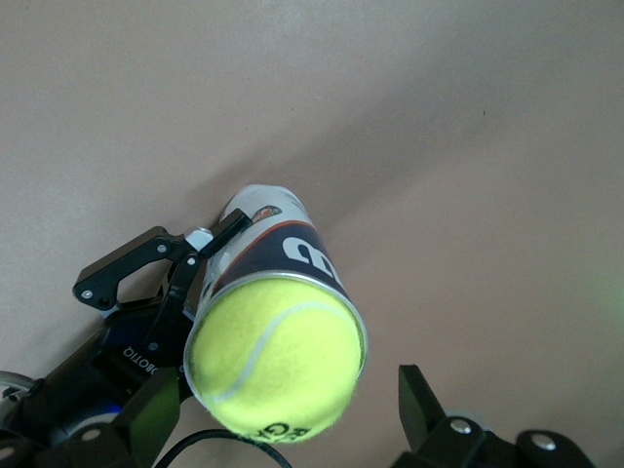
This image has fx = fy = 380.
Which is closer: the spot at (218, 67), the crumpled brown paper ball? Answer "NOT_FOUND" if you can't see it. NOT_FOUND
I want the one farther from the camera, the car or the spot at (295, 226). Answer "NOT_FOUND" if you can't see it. NOT_FOUND
